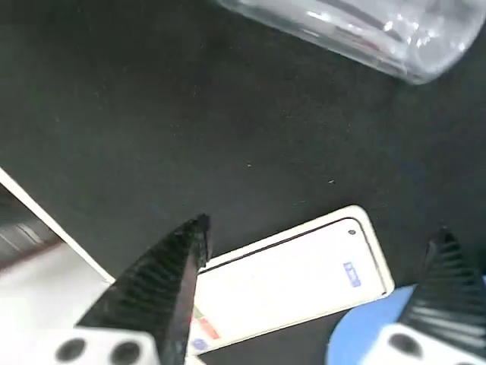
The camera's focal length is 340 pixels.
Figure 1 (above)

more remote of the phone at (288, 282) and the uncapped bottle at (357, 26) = phone
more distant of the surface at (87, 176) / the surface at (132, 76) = surface at (87, 176)
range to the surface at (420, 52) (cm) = 15
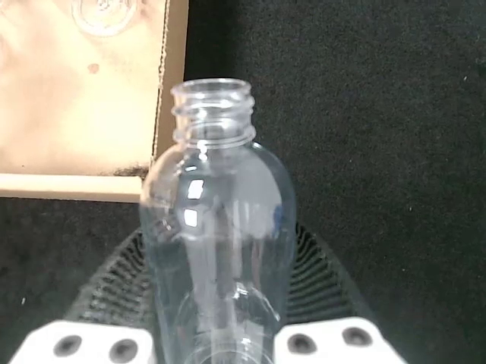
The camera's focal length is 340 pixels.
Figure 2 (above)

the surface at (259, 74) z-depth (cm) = 19
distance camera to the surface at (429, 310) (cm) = 17
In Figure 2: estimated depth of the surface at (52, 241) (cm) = 18
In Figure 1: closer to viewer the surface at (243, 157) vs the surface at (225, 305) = surface at (243, 157)
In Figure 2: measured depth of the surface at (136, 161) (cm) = 18
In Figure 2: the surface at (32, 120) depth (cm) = 19
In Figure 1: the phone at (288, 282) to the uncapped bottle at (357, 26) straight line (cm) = 16
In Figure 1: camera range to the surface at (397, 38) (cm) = 15
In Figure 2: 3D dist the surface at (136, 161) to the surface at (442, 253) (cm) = 16
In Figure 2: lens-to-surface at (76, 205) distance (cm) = 19
